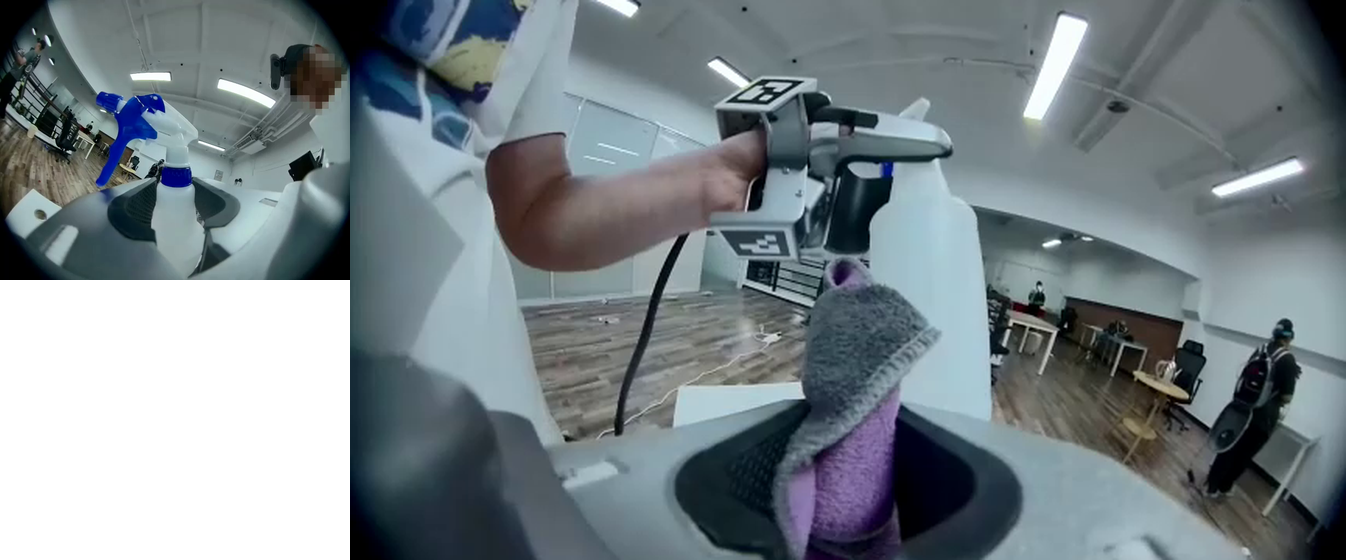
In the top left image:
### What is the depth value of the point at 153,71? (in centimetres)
Relative to the camera, the point at 153,71 sits at a depth of 218.8 centimetres.

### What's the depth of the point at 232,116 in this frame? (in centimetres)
The point at 232,116 is at a depth of 220.4 centimetres.

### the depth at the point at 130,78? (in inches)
Along the camera's viewing axis, the point at 130,78 is 102.7 inches out.

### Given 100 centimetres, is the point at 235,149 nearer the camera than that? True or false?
false

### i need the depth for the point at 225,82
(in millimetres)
The distance between the lens and the point at 225,82 is 1110 millimetres.

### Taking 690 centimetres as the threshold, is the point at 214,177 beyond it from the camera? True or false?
false

